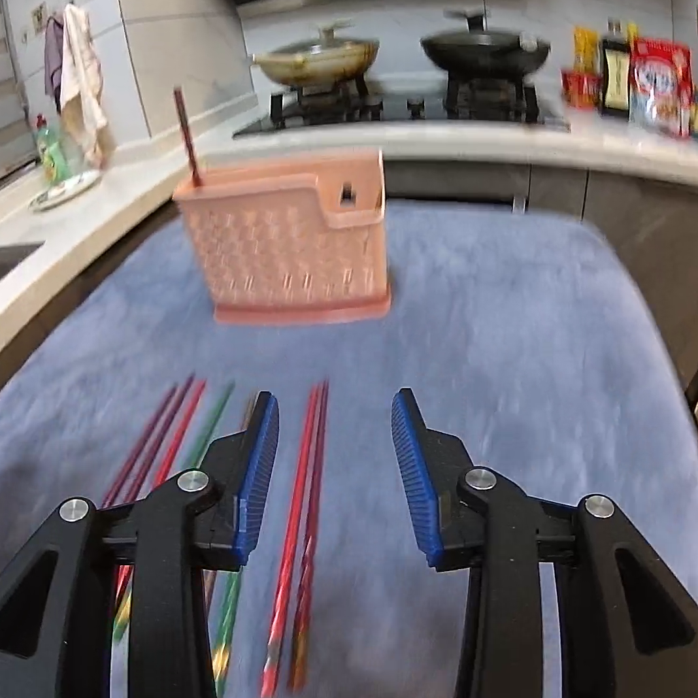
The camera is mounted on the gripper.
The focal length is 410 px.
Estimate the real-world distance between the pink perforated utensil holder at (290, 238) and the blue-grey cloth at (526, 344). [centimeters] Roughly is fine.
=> approximately 23 centimetres
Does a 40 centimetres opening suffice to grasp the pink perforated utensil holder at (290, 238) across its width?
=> yes
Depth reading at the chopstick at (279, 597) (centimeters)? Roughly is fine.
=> approximately 20 centimetres
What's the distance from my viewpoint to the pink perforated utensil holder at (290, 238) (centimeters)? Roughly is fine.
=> approximately 35 centimetres
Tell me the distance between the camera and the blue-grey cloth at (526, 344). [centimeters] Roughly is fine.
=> approximately 34 centimetres
